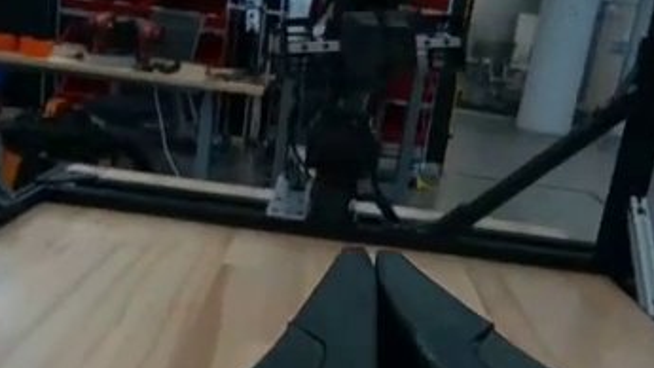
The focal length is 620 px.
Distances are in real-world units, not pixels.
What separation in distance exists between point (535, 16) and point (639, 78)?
14.929ft

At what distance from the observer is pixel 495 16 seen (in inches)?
192.75

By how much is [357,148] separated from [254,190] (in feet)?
0.709

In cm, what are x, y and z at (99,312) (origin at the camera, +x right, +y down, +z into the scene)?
(-19.5, 11.0, 52.7)

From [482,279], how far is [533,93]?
462.9cm

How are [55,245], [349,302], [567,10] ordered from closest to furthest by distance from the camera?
[349,302], [55,245], [567,10]

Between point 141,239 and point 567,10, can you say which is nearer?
point 141,239

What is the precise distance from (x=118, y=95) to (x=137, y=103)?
10.5 centimetres

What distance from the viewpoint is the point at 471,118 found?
532.0cm

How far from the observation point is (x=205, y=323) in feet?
1.748

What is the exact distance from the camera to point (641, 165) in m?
0.728

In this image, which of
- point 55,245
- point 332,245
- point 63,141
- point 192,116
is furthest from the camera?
point 192,116

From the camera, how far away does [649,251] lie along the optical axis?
2.324 ft

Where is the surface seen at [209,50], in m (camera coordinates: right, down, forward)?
(-0.679, -0.772, 3.540)

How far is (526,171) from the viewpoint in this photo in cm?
75.5

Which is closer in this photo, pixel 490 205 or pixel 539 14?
pixel 490 205

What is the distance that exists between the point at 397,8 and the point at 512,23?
466.3cm

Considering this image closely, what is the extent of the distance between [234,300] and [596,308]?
1.307 ft

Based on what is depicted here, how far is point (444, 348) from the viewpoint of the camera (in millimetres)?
71

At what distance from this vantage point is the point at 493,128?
5.184 meters

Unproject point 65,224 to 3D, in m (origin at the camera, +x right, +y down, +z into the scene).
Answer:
(-0.302, 0.047, 0.708)

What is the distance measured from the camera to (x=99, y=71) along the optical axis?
2.533 m

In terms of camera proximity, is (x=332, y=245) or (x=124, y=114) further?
(x=124, y=114)
